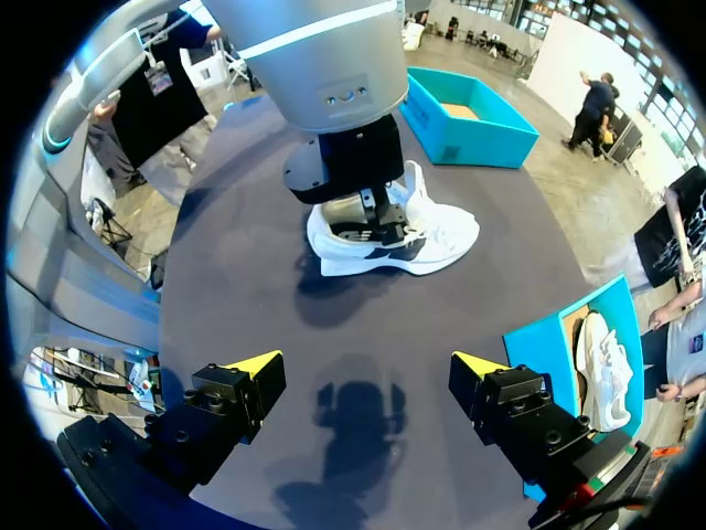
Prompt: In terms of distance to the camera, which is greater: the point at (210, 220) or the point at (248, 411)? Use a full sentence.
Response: From the camera's viewpoint, the farther of the point at (210, 220) and the point at (248, 411) is the point at (210, 220).

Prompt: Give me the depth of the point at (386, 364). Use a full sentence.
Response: The range from the camera to the point at (386, 364) is 326 mm.

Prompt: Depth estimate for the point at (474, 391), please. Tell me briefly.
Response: The point at (474, 391) sits 81 mm from the camera.

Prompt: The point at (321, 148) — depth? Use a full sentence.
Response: From the lens, the point at (321, 148) is about 163 mm away.

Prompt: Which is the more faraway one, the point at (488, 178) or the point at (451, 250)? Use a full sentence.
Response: Out of the point at (488, 178) and the point at (451, 250), the one further from the camera is the point at (488, 178).

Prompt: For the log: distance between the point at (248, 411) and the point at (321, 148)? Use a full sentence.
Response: As the crow flies, the point at (248, 411) to the point at (321, 148) is 178 mm.

